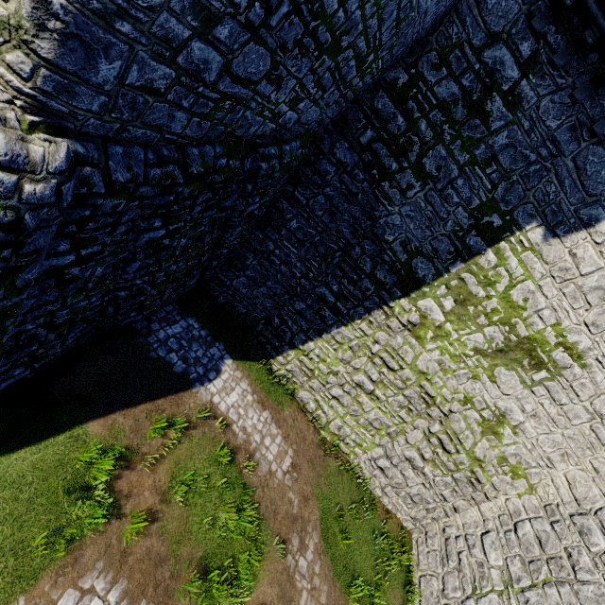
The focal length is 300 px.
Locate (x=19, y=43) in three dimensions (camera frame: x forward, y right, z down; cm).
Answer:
(269, -252, -230)

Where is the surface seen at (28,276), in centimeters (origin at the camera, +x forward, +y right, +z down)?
(367, -332, -32)

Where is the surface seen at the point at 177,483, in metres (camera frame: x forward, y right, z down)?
(6.82, -2.82, 4.08)

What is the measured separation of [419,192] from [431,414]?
8.11 meters

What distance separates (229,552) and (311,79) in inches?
425

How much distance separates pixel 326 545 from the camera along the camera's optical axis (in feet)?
30.8

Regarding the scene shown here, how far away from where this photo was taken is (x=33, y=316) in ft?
15.6

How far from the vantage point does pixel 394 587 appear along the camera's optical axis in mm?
10617

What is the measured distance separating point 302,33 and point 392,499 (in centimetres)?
1523

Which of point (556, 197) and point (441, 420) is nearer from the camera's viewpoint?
point (556, 197)

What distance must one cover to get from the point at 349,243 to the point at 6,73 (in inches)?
346

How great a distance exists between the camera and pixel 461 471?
1191cm

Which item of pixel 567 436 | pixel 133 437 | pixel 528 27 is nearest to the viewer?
pixel 133 437

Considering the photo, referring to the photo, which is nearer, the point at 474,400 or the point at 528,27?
the point at 528,27

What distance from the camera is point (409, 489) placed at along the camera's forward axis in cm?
1240

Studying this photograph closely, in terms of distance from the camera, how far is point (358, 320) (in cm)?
1098

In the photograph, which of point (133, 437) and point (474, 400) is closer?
point (133, 437)

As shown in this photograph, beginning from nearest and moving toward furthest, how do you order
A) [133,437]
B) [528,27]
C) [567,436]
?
1. [133,437]
2. [528,27]
3. [567,436]

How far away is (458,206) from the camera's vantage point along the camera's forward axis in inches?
366

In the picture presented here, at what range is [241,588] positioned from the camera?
713cm

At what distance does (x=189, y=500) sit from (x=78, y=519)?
7.45 feet

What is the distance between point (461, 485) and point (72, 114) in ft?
51.4

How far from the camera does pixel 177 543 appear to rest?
6.65 metres
